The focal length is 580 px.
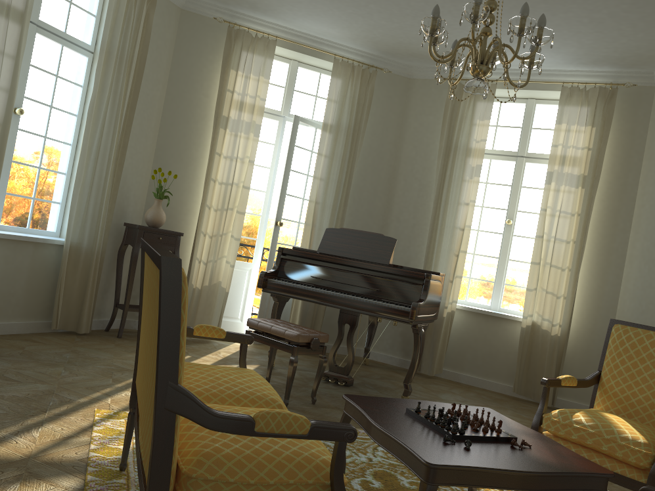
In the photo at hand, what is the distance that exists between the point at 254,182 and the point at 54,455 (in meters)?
4.57

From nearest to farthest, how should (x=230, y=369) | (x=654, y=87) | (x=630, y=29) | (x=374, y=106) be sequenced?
(x=230, y=369)
(x=630, y=29)
(x=654, y=87)
(x=374, y=106)

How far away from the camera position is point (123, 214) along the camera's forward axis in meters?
6.00

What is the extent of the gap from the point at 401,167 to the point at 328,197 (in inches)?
41.7

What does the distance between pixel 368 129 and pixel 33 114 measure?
11.9 ft

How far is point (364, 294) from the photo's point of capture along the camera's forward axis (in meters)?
5.10

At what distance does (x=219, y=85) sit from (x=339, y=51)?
1.53 meters

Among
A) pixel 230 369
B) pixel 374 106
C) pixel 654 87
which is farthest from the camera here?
pixel 374 106

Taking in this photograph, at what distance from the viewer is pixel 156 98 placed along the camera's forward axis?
20.2ft

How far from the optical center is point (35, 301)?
205 inches

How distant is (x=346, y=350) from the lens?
7072 mm

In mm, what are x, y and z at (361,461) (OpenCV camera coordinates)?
(196, 1264, 3411)

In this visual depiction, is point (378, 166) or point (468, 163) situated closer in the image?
point (468, 163)

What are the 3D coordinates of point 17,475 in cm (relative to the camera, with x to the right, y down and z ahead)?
(-132, 98, 248)

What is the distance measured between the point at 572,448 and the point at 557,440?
10 cm

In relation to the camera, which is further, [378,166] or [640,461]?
[378,166]

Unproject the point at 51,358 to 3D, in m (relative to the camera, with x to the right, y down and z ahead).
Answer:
(-2.12, 0.87, 4.47)

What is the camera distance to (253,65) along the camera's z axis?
6.42 metres

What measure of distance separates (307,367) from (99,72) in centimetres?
341

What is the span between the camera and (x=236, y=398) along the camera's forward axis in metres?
2.26

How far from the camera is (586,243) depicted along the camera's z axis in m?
6.20

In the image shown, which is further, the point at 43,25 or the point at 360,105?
the point at 360,105

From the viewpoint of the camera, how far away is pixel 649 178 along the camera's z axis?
5930 millimetres
